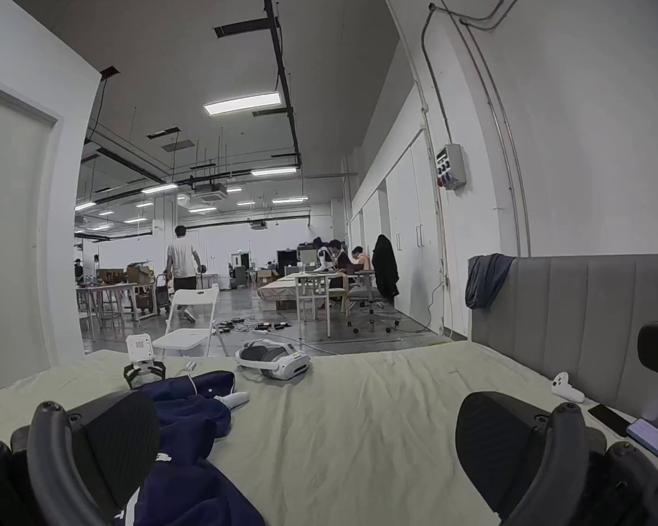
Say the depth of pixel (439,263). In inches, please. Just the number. 107.3
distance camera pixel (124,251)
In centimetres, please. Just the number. 571.3
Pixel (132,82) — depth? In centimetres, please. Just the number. 365.8
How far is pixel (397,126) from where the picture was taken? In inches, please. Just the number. 139.6
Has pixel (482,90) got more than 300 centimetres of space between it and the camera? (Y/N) N
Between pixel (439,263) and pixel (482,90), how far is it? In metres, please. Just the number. 1.790
